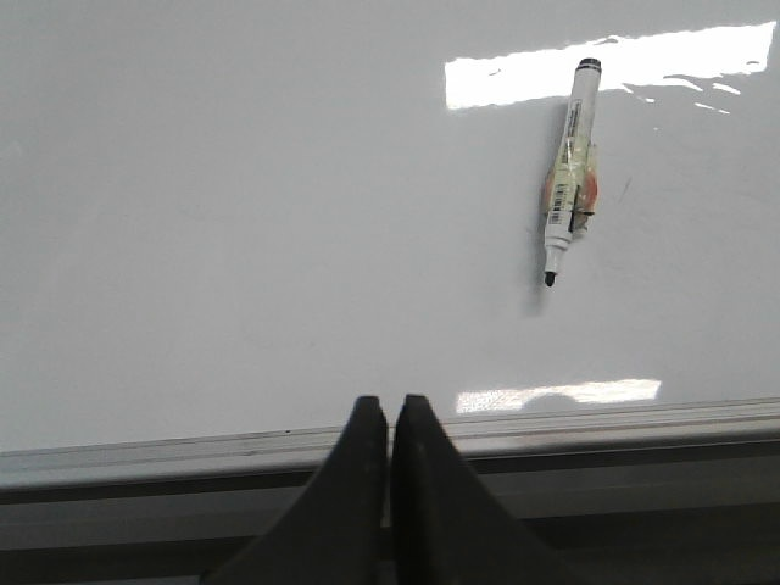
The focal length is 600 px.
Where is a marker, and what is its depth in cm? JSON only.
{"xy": [569, 183], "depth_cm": 32.8}
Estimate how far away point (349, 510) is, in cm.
7.5
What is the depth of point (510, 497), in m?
0.339
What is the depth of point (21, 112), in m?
0.381
